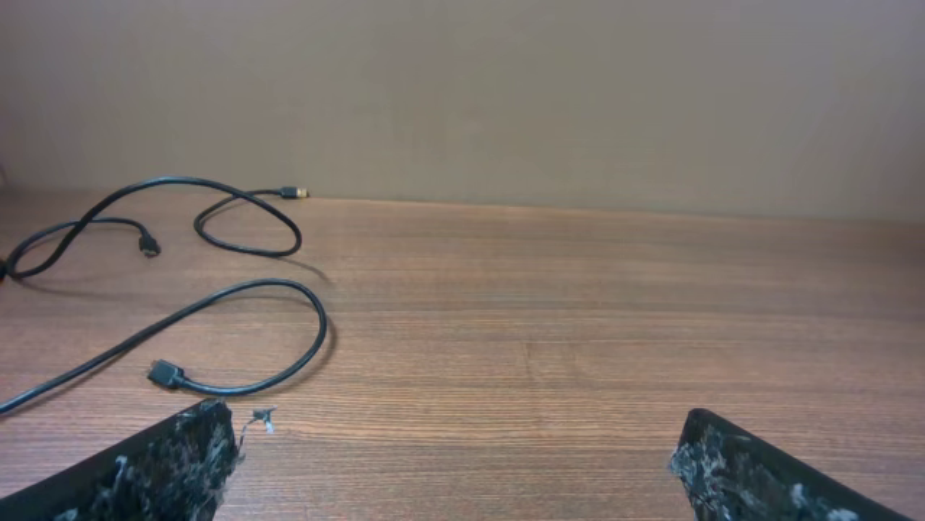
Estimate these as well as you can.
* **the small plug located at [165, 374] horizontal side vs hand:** left
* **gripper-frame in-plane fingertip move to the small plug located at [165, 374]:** 20.7 centimeters to the left, then 14.0 centimeters down
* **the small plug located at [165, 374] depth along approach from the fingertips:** 18.4 centimeters
